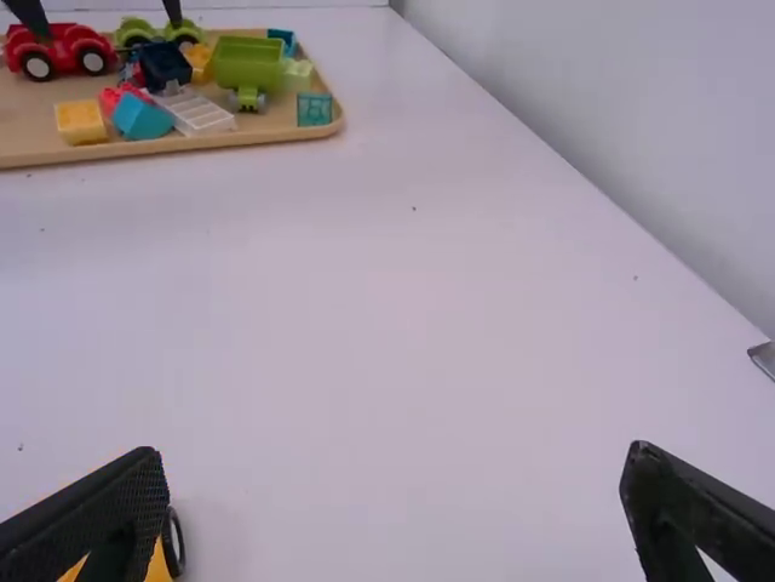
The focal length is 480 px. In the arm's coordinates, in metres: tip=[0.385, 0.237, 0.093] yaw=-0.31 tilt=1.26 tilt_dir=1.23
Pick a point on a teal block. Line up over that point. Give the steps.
Teal block: pixel (138, 120)
Spot straight below the gripper: below the image
Offset right in the image ≈ -0.205 m
Offset up in the image ≈ 0.344 m
Image right, in the arm's axes = (cos(yaw), sin(yaw)) = (cos(-0.31), sin(-0.31)) = (0.952, -0.305)
Image up, in the arm's axes = (-sin(yaw), cos(yaw)) = (0.305, 0.952)
Move = offset right * image right + offset up * image up = -0.205 * (0.952, -0.305) + 0.344 * (0.305, 0.952) = (-0.090, 0.390) m
Goal = tip + move = (0.385, 0.237) + (-0.090, 0.390) = (0.295, 0.627) m
Length of the move = sqrt((-0.090)^2 + 0.390^2) = 0.400 m
Lined up already (within 0.02 m)? 0.400 >= 0.02, so no
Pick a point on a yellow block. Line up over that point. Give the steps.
Yellow block: pixel (79, 118)
Spot straight below the gripper: below the image
Offset right in the image ≈ -0.247 m
Offset up in the image ≈ 0.332 m
Image right, in the arm's axes = (cos(yaw), sin(yaw)) = (cos(-0.31), sin(-0.31)) = (0.952, -0.305)
Image up, in the arm's axes = (-sin(yaw), cos(yaw)) = (0.305, 0.952)
Move = offset right * image right + offset up * image up = -0.247 * (0.952, -0.305) + 0.332 * (0.305, 0.952) = (-0.134, 0.391) m
Goal = tip + move = (0.385, 0.237) + (-0.134, 0.391) = (0.251, 0.628) m
Length of the move = sqrt((-0.134)^2 + 0.391^2) = 0.413 m
Lined up already (within 0.02 m)? 0.413 >= 0.02, so no
